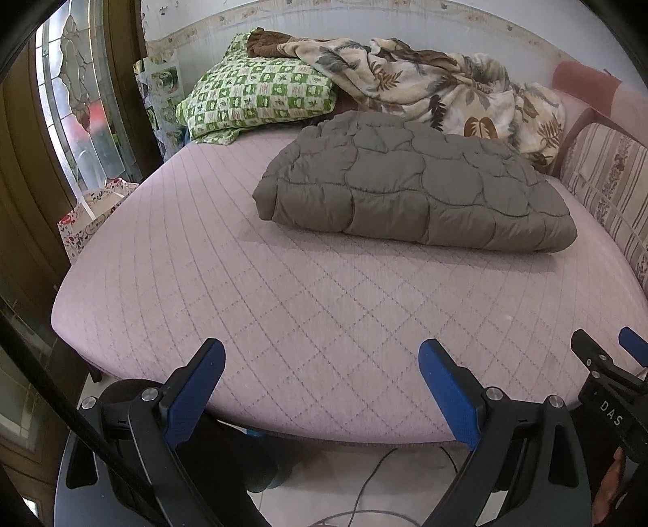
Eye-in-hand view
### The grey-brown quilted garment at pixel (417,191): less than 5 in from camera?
No

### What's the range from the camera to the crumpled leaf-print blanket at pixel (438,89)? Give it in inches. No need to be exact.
21 in

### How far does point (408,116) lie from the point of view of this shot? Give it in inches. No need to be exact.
23 in

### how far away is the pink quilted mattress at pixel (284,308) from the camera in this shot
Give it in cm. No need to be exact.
27 cm

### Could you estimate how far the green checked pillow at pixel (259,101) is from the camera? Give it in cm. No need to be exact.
57 cm

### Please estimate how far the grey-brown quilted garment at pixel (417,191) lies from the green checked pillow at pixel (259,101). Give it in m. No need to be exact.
0.56 m

